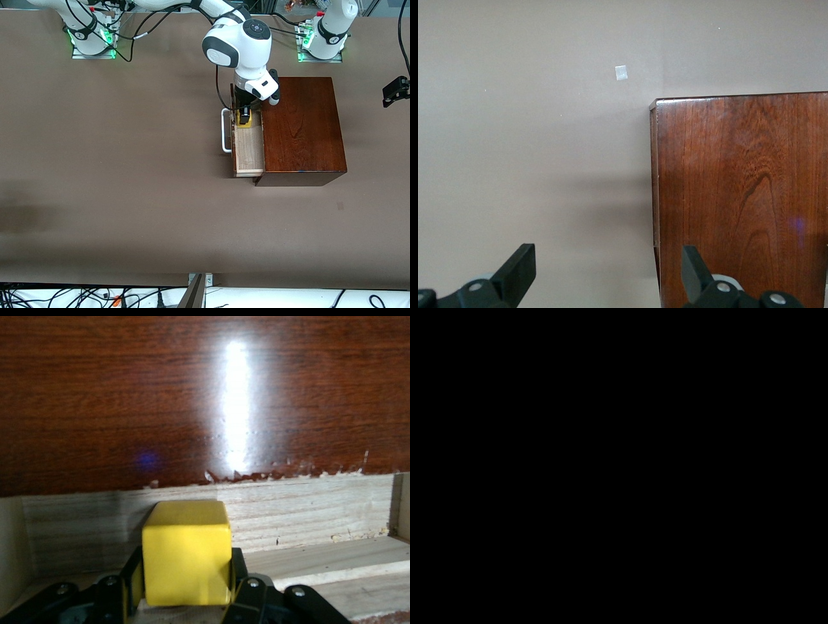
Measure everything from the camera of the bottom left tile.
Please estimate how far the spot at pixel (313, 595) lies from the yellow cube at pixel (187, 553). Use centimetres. 6.5 cm
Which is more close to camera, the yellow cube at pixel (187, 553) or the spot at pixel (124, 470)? the spot at pixel (124, 470)
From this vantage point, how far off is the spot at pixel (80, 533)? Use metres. 0.179 m
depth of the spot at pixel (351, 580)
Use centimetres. 17.6 cm
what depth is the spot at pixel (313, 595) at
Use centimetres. 10.4 cm
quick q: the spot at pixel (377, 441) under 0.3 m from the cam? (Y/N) Y
